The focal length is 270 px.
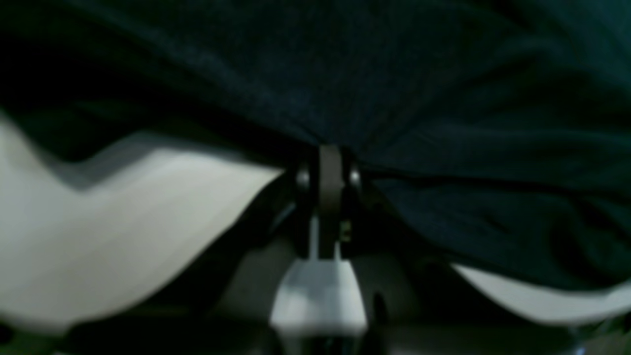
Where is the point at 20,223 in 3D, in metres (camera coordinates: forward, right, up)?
(0.094, -0.108, -0.016)

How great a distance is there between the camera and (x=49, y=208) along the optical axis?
9.7 cm

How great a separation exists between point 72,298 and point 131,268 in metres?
0.02

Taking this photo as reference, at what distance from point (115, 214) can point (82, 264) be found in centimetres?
2.1

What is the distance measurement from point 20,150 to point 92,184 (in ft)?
0.09

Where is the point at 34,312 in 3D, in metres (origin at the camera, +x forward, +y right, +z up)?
(0.093, -0.102, -0.047)

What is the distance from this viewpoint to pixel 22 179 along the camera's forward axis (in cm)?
9.6

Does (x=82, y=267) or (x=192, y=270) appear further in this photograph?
(x=82, y=267)

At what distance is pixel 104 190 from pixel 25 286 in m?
0.04

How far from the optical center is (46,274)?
0.310ft

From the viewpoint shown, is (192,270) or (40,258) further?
(40,258)

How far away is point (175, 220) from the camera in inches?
4.21

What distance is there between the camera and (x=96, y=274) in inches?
3.89

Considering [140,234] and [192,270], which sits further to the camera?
[140,234]

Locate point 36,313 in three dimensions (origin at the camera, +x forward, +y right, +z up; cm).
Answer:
(9.3, -10.1, -4.8)

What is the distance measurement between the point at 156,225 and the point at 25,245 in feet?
0.14

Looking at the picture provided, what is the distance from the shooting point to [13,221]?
93 mm

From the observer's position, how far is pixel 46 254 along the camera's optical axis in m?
0.10

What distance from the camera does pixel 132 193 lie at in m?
0.10

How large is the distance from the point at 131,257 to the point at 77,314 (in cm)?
2.6

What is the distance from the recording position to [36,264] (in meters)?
0.09
